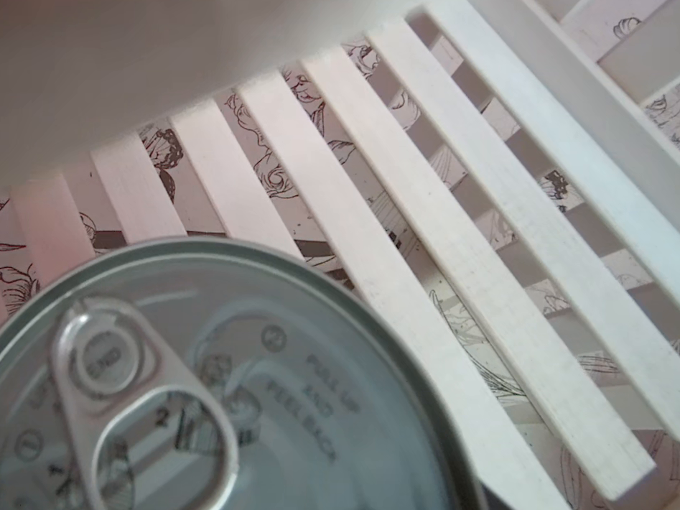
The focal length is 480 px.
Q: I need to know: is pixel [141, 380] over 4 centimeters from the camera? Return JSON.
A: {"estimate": true}
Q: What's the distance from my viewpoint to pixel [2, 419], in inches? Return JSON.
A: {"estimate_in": 2}
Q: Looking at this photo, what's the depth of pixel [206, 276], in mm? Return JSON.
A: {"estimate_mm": 71}
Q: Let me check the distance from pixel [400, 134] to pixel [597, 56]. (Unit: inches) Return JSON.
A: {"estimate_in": 3}
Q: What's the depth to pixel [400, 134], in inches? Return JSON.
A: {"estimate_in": 8}
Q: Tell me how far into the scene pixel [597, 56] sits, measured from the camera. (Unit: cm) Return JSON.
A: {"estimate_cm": 20}
